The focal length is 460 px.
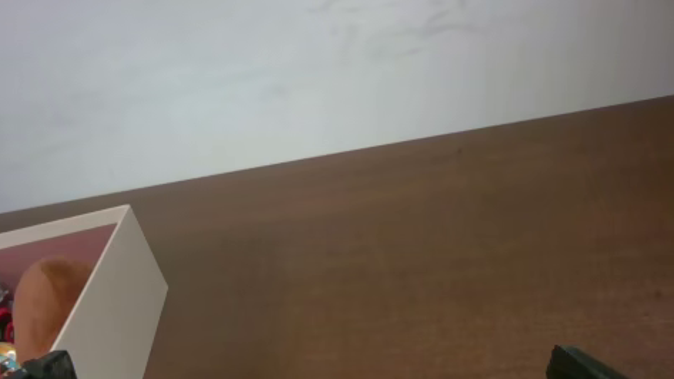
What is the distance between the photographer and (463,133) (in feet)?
2.024

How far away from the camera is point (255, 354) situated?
33.1 centimetres

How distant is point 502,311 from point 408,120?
1.096 feet

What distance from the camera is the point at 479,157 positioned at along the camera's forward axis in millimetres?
547

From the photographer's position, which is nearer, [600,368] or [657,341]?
[600,368]

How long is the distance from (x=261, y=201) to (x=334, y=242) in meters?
0.139

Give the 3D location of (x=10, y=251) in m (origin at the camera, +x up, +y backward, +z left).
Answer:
(-0.054, -0.379, 0.286)

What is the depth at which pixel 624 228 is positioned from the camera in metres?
0.392

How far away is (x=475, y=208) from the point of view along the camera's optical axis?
45.5cm

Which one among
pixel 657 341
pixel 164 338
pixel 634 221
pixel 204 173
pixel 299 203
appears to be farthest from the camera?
pixel 204 173

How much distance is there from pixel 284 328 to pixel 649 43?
1.771ft

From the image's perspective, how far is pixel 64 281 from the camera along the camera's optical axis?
1.015 ft

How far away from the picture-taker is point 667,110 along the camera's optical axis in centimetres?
57.1

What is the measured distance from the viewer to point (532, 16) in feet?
1.835

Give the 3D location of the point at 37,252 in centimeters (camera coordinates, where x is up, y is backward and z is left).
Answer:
(-5.6, -38.4, 26.4)

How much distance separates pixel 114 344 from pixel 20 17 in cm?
47.0

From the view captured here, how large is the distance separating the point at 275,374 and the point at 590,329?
208mm

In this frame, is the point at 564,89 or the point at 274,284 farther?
the point at 564,89

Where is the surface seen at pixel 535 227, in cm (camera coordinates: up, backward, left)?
(-3.3, -41.3, -17.0)

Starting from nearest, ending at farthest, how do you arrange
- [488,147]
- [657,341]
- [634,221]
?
[657,341] → [634,221] → [488,147]

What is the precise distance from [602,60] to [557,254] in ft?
1.068

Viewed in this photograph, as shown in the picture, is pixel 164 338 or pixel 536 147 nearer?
pixel 164 338

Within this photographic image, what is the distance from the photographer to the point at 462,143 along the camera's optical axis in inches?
23.28
